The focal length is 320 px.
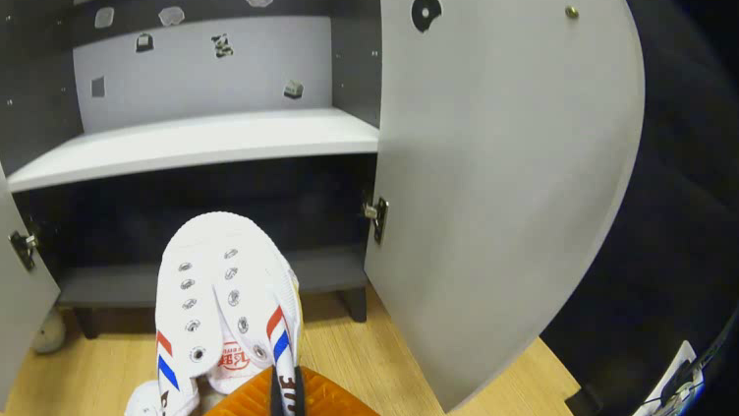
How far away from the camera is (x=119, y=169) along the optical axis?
242 mm

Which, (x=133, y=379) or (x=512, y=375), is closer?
(x=133, y=379)

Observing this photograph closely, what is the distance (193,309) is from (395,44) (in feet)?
0.981

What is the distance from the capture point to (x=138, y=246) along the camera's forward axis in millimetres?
380

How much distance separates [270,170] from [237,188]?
2.91 inches

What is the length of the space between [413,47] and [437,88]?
2.09 inches

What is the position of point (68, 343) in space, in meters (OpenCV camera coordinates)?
(-0.460, 0.252, 0.279)

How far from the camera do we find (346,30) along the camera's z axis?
43.5cm

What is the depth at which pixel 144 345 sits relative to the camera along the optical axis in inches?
13.25

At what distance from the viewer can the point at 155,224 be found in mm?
439

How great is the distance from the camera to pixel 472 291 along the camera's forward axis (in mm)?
231

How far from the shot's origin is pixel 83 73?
0.334 meters

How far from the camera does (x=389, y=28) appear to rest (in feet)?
0.872

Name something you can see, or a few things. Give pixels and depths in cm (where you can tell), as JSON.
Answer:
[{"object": "white shelf", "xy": [193, 144], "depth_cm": 30.3}, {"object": "white shoe", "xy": [222, 302]}, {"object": "wooden floor", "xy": [65, 410], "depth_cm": 17.9}]

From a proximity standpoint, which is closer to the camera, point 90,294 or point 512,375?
point 90,294

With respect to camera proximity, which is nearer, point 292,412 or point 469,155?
point 292,412

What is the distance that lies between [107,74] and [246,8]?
0.287 metres

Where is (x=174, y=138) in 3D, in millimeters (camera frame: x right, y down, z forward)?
(-235, -103, 326)
